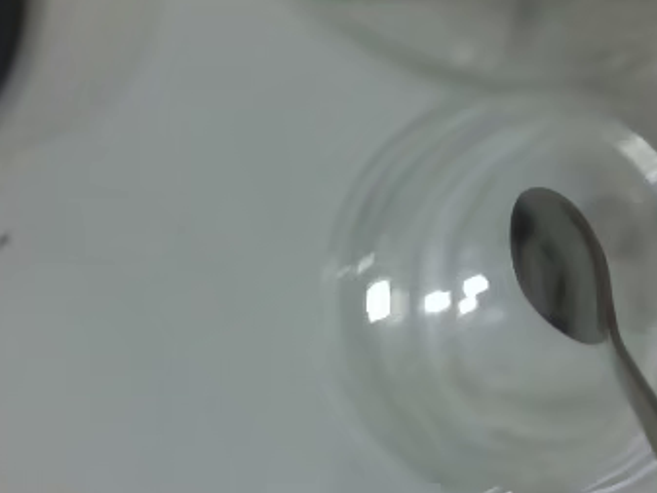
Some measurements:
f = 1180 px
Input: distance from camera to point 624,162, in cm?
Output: About 23.4 centimetres
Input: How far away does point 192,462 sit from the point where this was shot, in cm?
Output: About 30.1 centimetres
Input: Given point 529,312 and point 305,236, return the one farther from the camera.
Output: Point 305,236
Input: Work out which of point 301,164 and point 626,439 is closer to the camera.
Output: Point 626,439
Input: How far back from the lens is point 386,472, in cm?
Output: About 26.4 centimetres
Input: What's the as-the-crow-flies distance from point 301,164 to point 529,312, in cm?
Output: About 7.0 centimetres
